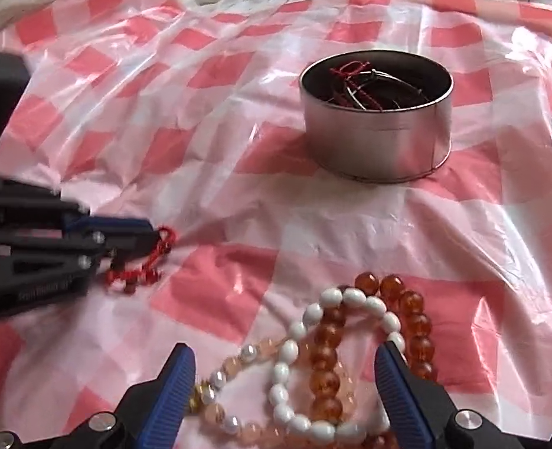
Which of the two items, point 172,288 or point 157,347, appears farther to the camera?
point 172,288

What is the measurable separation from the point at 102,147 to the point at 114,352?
9.34 inches

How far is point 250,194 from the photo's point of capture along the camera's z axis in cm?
21.9

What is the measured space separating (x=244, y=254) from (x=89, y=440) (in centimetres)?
13.5

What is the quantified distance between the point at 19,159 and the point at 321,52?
33.3cm

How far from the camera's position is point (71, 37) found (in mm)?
382

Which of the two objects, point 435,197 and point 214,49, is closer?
point 435,197

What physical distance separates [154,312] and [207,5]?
68.4cm

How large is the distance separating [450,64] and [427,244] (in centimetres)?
21.5

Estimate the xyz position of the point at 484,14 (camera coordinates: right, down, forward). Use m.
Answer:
(0.246, -0.261, 0.331)

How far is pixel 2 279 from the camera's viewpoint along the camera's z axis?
11.6cm

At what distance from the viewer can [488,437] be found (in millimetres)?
61

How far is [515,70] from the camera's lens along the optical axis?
0.230 m

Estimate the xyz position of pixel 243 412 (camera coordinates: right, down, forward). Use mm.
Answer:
(-13, 75, 131)

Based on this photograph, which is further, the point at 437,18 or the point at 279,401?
the point at 437,18

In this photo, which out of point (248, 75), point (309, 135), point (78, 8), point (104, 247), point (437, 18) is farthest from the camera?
point (78, 8)

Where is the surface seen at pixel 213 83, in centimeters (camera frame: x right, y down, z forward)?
(-6.1, -13.8, 33.2)

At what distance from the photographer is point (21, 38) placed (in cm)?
33.1

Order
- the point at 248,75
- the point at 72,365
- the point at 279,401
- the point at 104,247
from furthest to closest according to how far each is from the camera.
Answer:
the point at 248,75, the point at 104,247, the point at 72,365, the point at 279,401

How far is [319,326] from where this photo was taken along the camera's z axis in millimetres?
151

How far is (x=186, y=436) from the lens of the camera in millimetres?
125

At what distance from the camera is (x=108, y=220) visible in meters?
0.203

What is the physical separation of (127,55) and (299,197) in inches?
14.70
